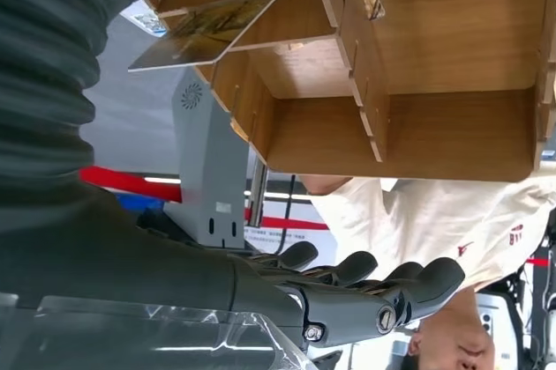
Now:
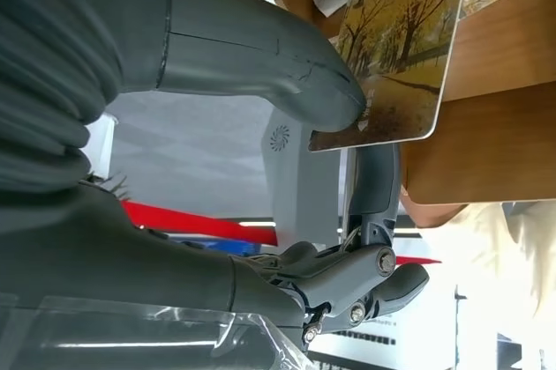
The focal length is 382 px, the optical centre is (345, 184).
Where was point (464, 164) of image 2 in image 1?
[306, 146]
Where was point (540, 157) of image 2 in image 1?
[353, 147]
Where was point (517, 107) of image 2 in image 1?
[345, 109]
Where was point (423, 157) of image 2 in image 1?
[277, 137]
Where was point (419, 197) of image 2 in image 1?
[273, 167]
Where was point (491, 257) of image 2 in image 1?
[366, 224]
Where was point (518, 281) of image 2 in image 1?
[387, 245]
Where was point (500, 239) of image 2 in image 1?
[376, 209]
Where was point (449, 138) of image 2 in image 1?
[299, 126]
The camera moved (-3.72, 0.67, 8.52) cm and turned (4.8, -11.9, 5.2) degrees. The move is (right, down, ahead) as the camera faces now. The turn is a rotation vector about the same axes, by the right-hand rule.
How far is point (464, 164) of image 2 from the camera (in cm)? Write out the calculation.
In image 1: (306, 146)
Lens distortion: small
Without the rotation = (306, 146) rotated by (-4.8, 11.9, -5.2) degrees = (384, 178)
Parallax in x = 384 - 464 = -80 px
Pixels from centre = 384 - 345 = 39 px
Depth = (focal length * move right - pixels from centre * move ahead) / parallax = (382 * (-3.72) - 39 * 8.52) / (-80) = (-1421.04 - 332.28) / (-80) = -1753.32 / (-80) = 21.9 cm
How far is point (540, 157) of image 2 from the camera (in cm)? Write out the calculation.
In image 1: (353, 147)
Lens distortion: small
Without the rotation = (353, 147) rotated by (-4.8, 11.9, -5.2) degrees = (432, 174)
Parallax in x = 432 - 540 = -108 px
Pixels from centre = 432 - 345 = 87 px
Depth = (focal length * move right - pixels from centre * move ahead) / parallax = (382 * (-3.72) - 87 * 8.52) / (-108) = (-1421.04 - 741.24) / (-108) = -2162.28 / (-108) = 20.0 cm
